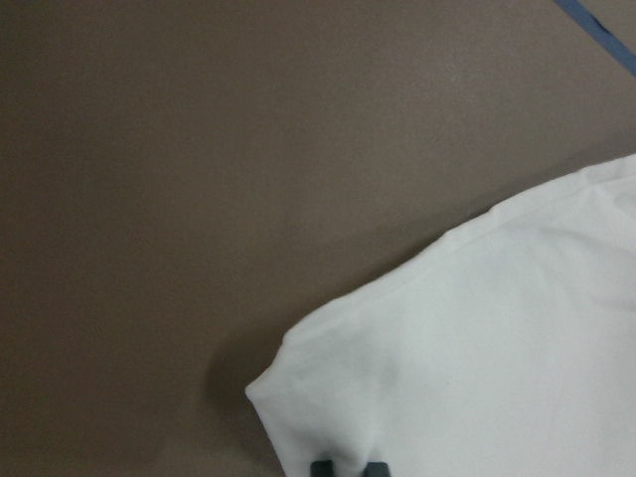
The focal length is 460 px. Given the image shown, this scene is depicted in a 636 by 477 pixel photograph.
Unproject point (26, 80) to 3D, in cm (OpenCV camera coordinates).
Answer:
(-8.6, -4.7, 13.6)

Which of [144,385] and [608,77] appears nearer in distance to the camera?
[144,385]

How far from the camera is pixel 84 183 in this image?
14.0 centimetres

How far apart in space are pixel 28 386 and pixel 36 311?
0.071 ft

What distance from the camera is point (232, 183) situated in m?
0.157

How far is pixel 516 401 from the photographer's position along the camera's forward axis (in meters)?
0.198

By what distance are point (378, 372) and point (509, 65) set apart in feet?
0.461

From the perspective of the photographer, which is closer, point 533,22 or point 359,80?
point 359,80

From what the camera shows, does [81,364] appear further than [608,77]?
No

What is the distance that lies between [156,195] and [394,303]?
0.306 ft

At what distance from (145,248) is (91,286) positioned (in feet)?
0.063

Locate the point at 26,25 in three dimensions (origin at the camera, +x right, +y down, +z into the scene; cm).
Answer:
(-8.7, -6.4, 13.6)

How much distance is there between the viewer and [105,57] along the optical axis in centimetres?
14.3

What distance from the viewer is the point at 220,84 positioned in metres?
0.156

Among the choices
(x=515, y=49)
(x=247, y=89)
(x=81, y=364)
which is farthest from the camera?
(x=515, y=49)

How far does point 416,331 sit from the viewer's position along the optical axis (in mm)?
179

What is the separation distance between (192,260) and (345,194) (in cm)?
6.0

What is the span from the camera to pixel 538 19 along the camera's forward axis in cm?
20.5

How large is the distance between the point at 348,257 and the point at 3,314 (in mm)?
110

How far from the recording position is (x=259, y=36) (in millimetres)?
161

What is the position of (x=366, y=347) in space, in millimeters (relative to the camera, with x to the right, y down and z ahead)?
(17, 38, 167)

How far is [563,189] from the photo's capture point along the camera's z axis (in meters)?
0.210

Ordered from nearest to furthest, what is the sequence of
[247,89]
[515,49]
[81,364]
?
[81,364]
[247,89]
[515,49]
